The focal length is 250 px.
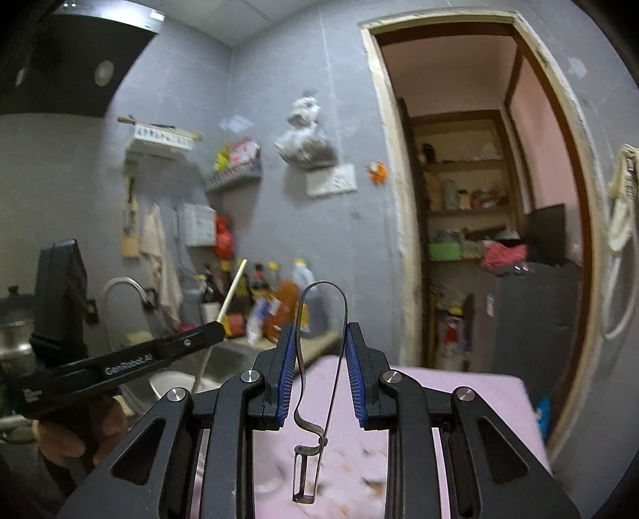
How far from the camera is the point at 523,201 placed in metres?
1.306

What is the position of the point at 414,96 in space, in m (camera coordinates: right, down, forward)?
(0.846, -1.474, 1.635)

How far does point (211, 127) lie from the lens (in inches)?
37.79

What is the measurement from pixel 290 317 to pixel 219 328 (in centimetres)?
58.8

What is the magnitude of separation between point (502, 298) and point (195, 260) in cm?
130.2

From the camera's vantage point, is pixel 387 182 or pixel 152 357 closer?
pixel 152 357

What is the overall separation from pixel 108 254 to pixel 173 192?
0.358 meters

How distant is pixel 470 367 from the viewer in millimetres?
1257

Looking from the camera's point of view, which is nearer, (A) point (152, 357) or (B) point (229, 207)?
(A) point (152, 357)

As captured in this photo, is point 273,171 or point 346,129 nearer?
point 346,129

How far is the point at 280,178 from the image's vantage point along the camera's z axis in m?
0.887

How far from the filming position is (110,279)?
59.6 centimetres

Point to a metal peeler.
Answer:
[302, 359]

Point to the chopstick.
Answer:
(231, 295)

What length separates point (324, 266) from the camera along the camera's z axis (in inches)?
32.64

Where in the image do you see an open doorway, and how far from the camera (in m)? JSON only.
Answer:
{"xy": [479, 200], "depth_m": 1.591}

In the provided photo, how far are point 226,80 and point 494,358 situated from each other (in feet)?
6.409

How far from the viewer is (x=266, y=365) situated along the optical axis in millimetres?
89

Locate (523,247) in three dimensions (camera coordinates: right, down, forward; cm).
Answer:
(133.5, -12.5, 116.8)

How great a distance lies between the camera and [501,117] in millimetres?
1293
